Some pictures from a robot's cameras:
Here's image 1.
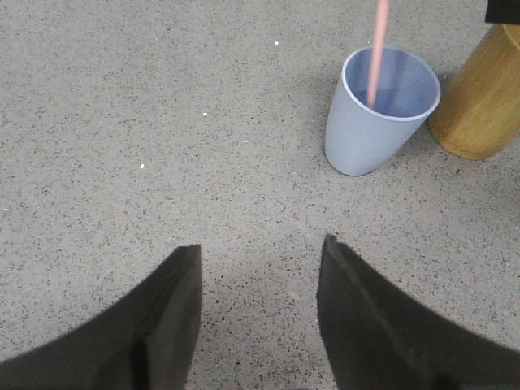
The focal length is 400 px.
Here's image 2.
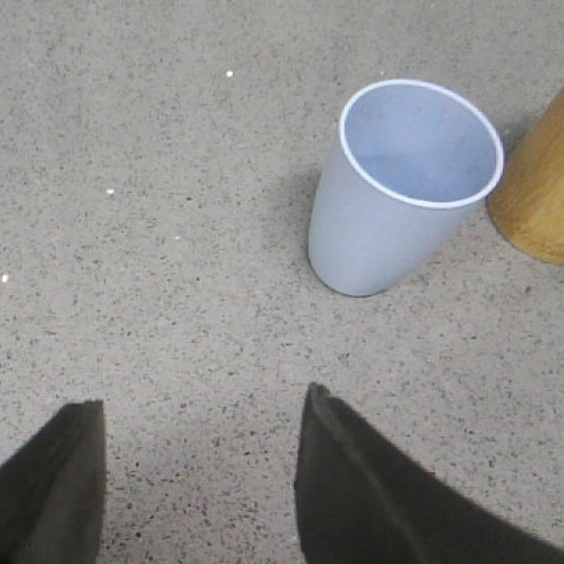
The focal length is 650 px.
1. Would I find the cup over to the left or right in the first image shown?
right
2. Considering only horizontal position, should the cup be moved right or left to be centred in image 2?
left
